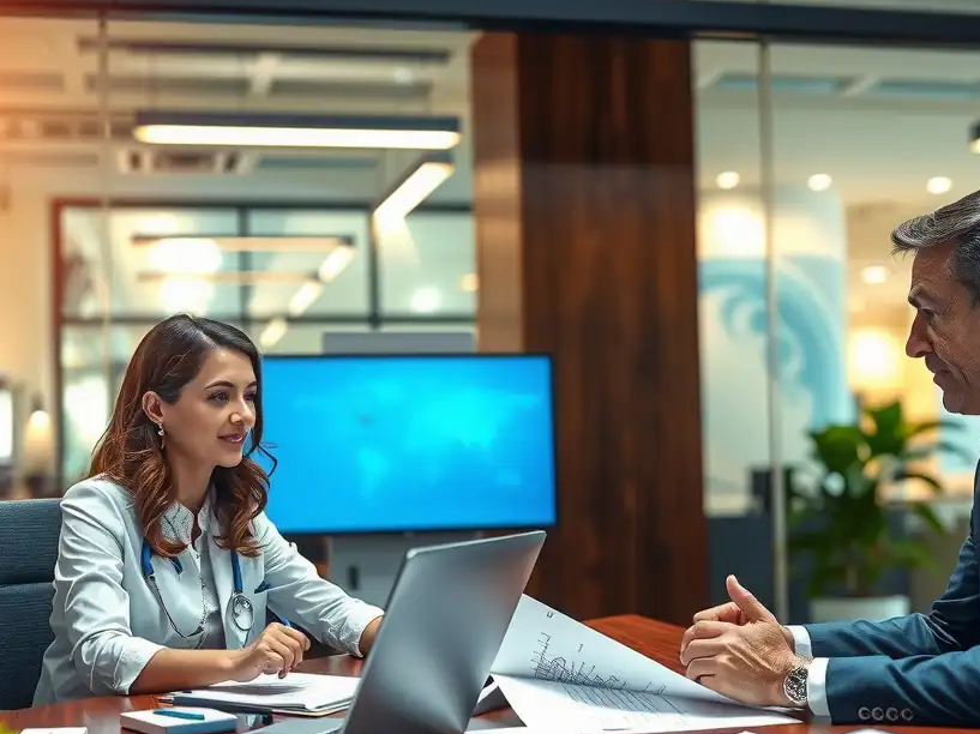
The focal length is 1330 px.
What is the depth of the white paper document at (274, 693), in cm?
163.7
